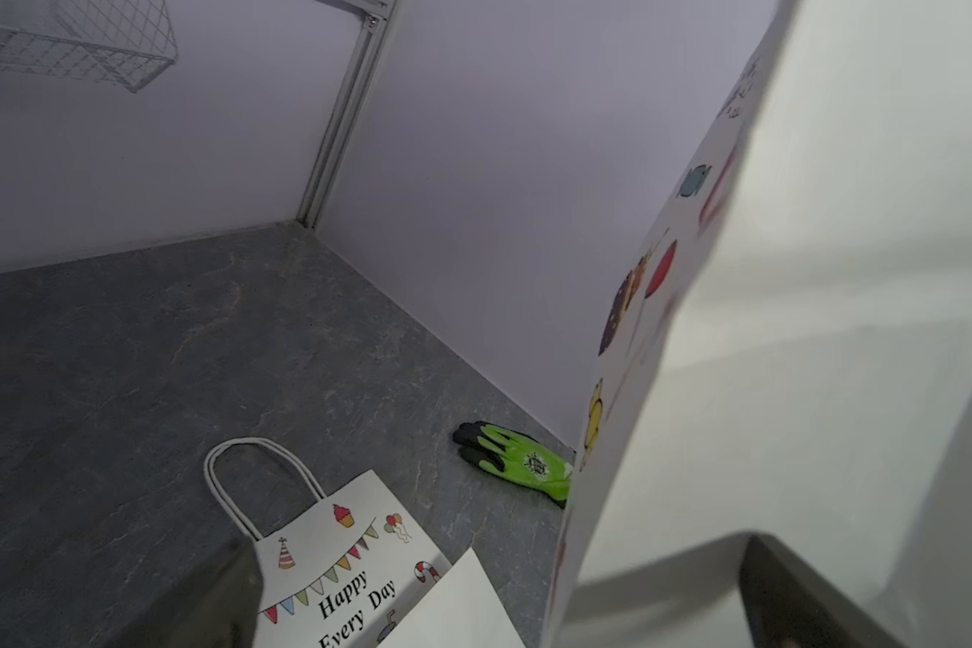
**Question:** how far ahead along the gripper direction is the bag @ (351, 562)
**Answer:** 243 mm

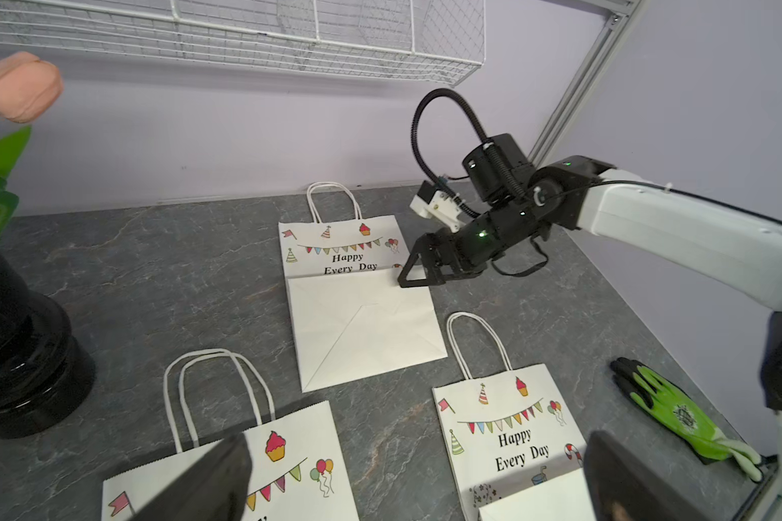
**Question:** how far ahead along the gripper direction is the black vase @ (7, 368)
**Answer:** 147 mm

